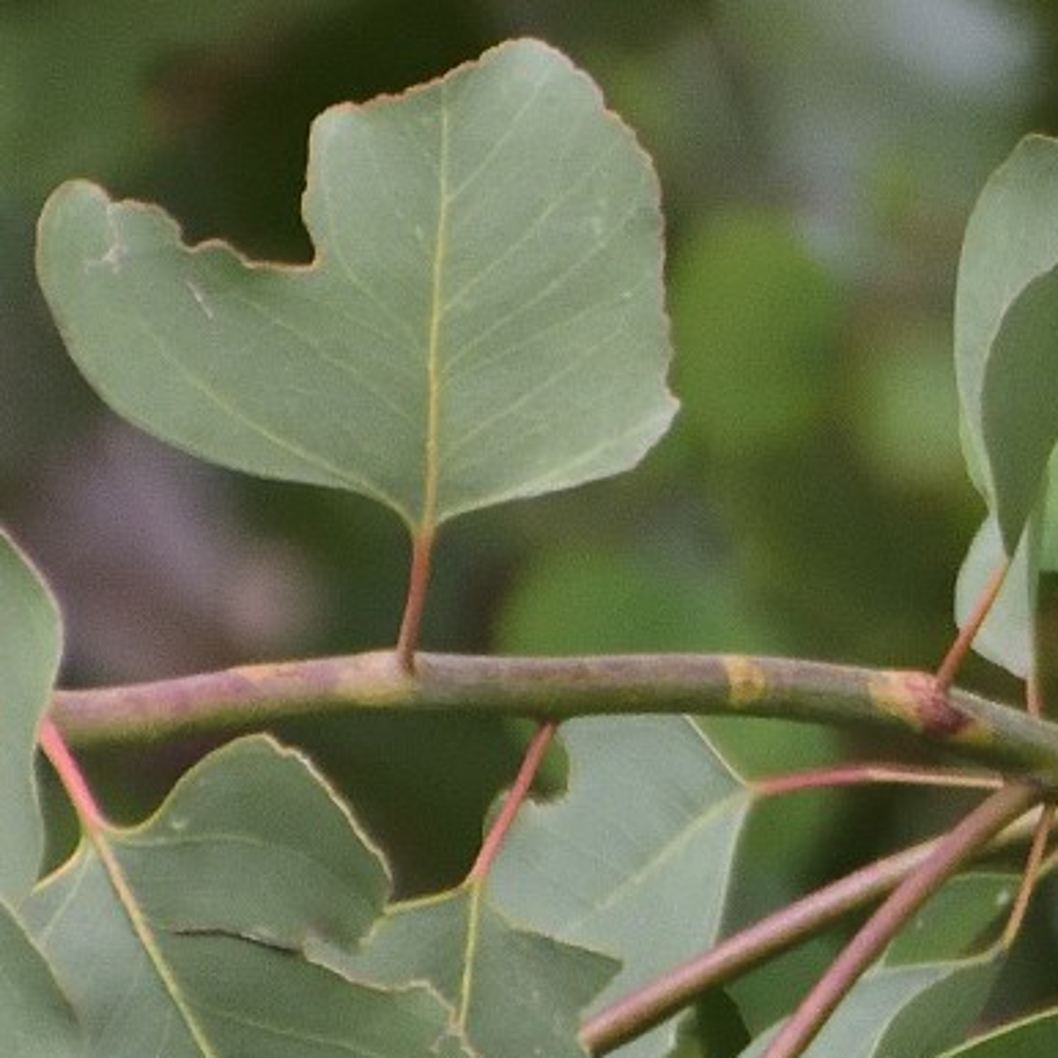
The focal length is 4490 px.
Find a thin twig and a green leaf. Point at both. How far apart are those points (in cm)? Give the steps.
Thin twig: pixel (815, 919), depth ~ 55.0 cm
Green leaf: pixel (401, 300), depth ~ 52.6 cm
Offset across the image ~ 8.8 cm
Depth offset = 55.0 - 52.6 = 2.4 cm
Distance = sqrt(offset across the image**2 + depth offset**2) = sqrt(8.8**2 + 2.4**2) = 9.1 cm
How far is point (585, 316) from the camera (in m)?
0.531
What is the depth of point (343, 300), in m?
0.526
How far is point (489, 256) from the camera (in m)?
0.527
